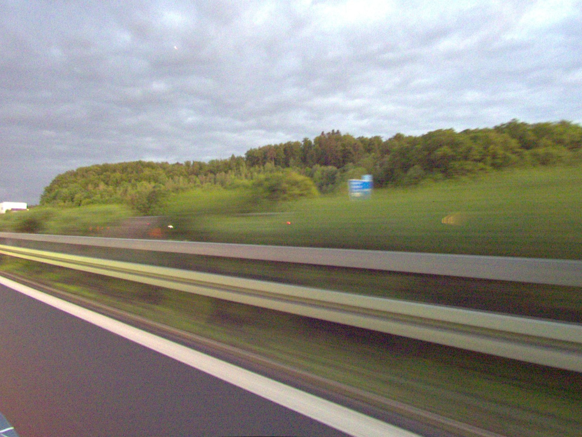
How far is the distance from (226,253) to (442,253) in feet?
9.31

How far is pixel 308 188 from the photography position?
76.2 metres

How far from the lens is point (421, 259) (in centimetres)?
339

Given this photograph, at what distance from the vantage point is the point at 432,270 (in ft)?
11.1

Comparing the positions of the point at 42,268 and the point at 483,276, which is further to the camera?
the point at 42,268

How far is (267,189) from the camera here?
262 feet

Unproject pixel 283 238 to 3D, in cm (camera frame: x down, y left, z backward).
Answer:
(25, 10, -475)

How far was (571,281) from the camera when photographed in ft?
9.08

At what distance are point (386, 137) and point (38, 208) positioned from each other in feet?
58.0

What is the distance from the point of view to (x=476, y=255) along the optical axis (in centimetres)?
316

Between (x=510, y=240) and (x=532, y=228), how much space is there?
0.19 meters

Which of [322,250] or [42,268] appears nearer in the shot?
[322,250]

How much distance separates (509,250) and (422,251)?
69cm

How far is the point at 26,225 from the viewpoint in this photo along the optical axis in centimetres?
1628

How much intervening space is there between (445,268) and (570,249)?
0.88 meters

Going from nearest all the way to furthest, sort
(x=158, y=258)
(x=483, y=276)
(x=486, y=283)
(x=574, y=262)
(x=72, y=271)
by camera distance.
(x=574, y=262) < (x=483, y=276) < (x=486, y=283) < (x=158, y=258) < (x=72, y=271)

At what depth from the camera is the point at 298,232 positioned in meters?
4.73

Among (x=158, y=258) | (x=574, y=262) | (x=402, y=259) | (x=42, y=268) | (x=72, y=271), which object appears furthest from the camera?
(x=42, y=268)

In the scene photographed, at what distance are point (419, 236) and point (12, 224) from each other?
17.6m

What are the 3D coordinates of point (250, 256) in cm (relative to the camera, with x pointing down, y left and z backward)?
(49, 54, -478)

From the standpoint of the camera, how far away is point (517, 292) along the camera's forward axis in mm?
3432

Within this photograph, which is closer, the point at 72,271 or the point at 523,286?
the point at 523,286

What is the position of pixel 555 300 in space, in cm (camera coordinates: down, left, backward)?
(65, -217, -315)
